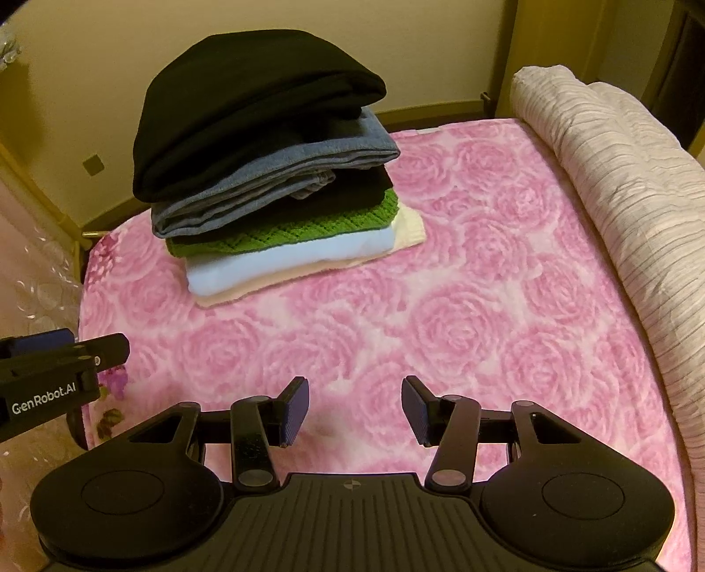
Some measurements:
Of the two, the green knit seen at x=309, y=229 and the black garment seen at x=251, y=106, the farther is the green knit.
From where the picture was taken, the rolled white quilt seen at x=617, y=176 is about 15.3 in away.
The straight-line distance between the point at x=460, y=79 and the rolled white quilt seen at x=617, y=176 is 53.1 in.
Of the point at x=406, y=199 and the point at x=340, y=194, the more distant from the viewpoint is the point at x=406, y=199.
The point at x=460, y=79 appears at a camera distance of 52.6 in.
Looking through the camera, the point at x=256, y=47 is about 10.7 in away.
Between the point at x=531, y=386 and the point at x=536, y=188, the nearer to the camera turns out to be the point at x=531, y=386.
The point at x=226, y=474 appears at a camera distance of 12.6 in.
